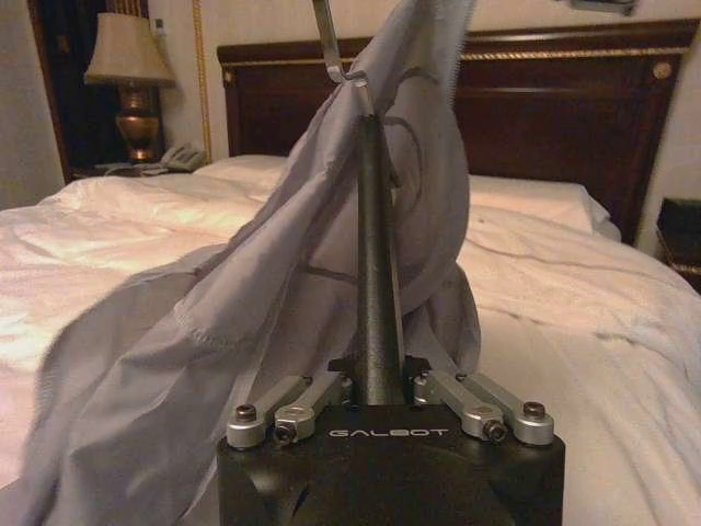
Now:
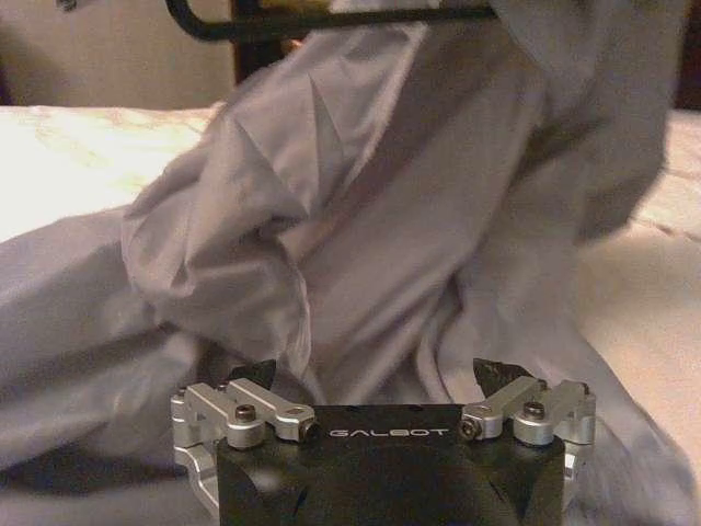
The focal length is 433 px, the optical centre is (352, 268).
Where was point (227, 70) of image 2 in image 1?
[48, 142]
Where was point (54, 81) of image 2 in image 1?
out of view
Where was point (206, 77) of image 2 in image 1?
[22, 151]
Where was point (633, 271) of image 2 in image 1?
[503, 375]
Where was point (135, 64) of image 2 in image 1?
out of view
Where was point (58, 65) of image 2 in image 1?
out of view
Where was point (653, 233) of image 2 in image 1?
[506, 325]
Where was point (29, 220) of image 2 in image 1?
out of view
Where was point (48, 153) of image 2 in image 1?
out of view
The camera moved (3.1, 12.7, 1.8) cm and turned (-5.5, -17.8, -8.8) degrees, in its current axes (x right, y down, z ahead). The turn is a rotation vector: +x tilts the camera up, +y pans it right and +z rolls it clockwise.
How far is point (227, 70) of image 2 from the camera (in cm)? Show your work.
Match in image 1: (48, 142)
Lens distortion: small
Without the rotation = (48, 142) rotated by (5.5, 17.8, 8.8) degrees = (232, 86)
Disparity in y = 86 - 70 = 16 px
Pixels from centre = 86 - 268 = -182 px
Depth = (focal length * move down - pixels from centre * move ahead) / disparity = (433 * 12.7 - (-182) * 1.8) / 16 = (5499.1 - (-327.6)) / 16 = 5826.7 / 16 = 364.2 cm
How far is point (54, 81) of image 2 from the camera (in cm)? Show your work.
Match in image 1: out of view, so can't triangulate
Depth ≈ 285.2 cm
